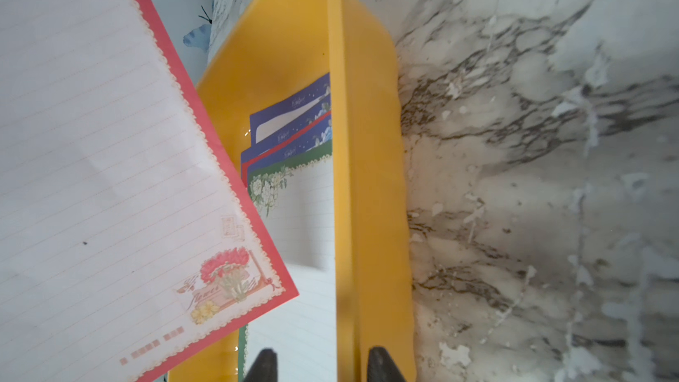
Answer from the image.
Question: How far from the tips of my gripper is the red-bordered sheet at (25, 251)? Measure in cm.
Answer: 14.5 centimetres

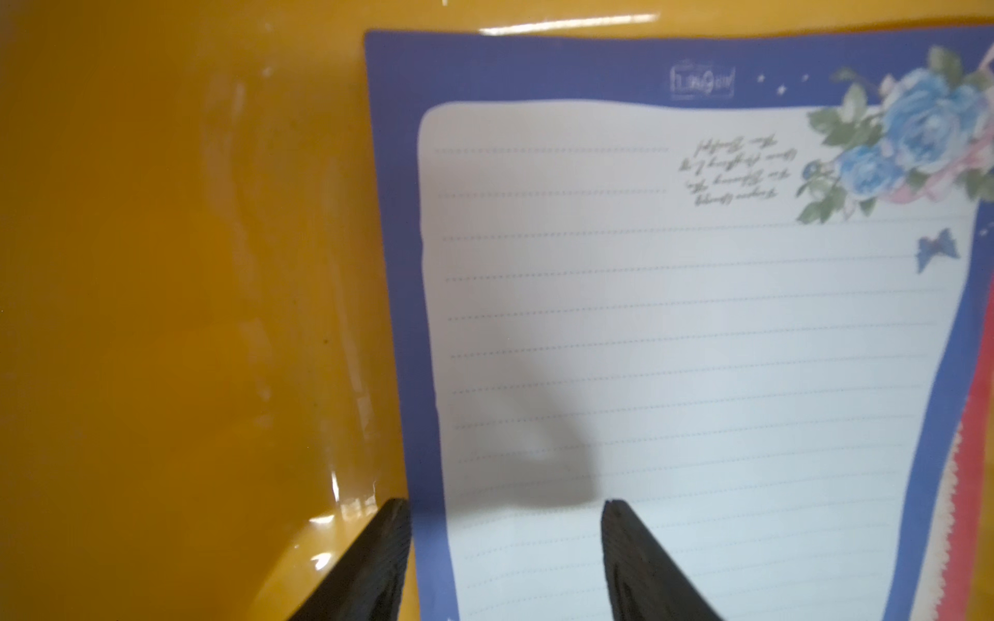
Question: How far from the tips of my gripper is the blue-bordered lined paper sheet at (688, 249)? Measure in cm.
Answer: 8.3 centimetres

